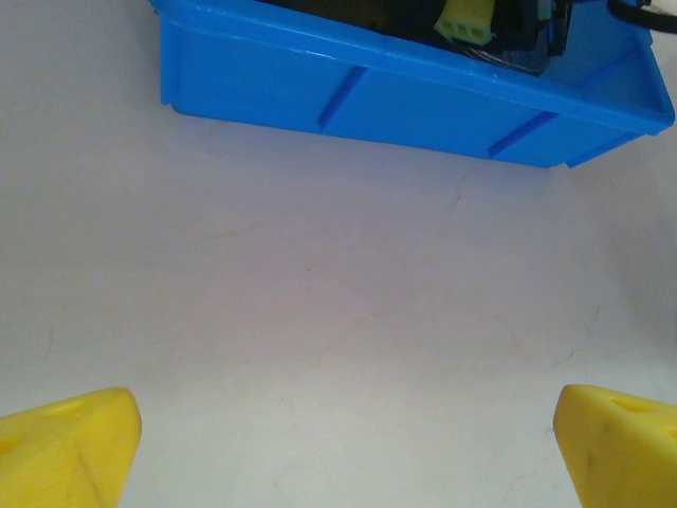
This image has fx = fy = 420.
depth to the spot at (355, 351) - 25.3 centimeters.
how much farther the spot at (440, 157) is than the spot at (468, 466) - 6.7 centimeters.
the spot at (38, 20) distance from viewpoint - 23.1 centimeters.
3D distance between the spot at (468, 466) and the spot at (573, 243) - 21.8 centimeters.
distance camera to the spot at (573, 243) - 36.7 centimeters.
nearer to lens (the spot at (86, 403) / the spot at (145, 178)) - The spot at (86, 403).
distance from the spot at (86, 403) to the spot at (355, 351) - 18.3 centimeters.
